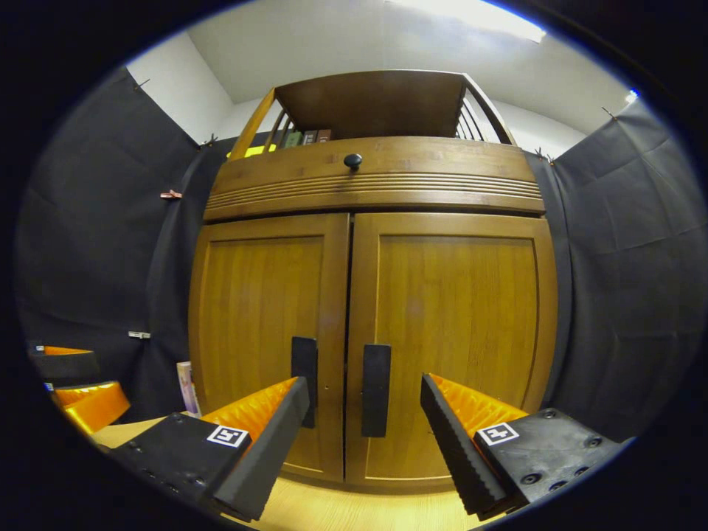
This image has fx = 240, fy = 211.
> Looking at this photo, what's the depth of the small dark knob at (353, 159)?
0.308 meters
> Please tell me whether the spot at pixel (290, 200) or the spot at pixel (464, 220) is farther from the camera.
the spot at pixel (290, 200)
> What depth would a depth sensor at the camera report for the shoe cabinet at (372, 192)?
0.309 meters
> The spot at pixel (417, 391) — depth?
0.246 meters
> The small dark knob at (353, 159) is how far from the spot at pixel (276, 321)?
0.276 meters
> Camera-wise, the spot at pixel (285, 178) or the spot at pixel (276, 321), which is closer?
the spot at pixel (276, 321)
